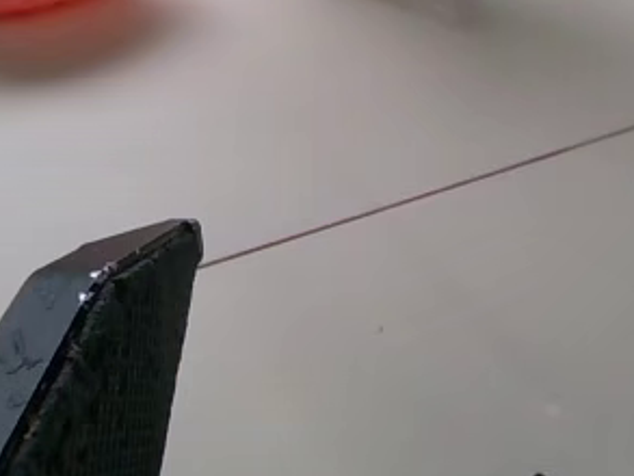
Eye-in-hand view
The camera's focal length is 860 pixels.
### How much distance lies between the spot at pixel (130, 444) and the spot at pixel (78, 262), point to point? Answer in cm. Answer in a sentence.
The actual distance between the spot at pixel (130, 444) and the spot at pixel (78, 262) is close to 1.8cm.

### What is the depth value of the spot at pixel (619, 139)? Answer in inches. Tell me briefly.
The spot at pixel (619, 139) sits 16.3in from the camera.

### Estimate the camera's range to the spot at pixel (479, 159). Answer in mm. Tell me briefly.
The spot at pixel (479, 159) sits 365mm from the camera.

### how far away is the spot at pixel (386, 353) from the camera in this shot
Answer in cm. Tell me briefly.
The spot at pixel (386, 353) sits 26.7cm from the camera.

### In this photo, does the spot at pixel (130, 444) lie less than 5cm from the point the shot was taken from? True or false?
False.

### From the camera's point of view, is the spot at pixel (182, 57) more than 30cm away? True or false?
True.

